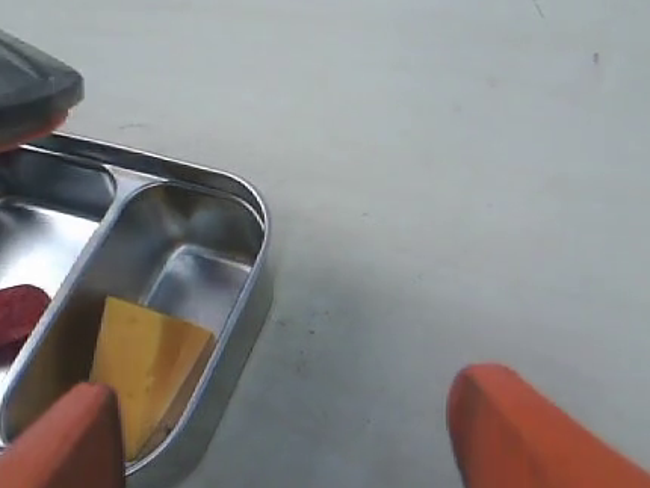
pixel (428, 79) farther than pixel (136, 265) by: 2.6 inches.
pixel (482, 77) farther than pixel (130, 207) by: 3.1 inches.
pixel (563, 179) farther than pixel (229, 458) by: 2.1 inches.
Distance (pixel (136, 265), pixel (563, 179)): 8.6 inches.
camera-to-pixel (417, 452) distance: 12.6 inches.
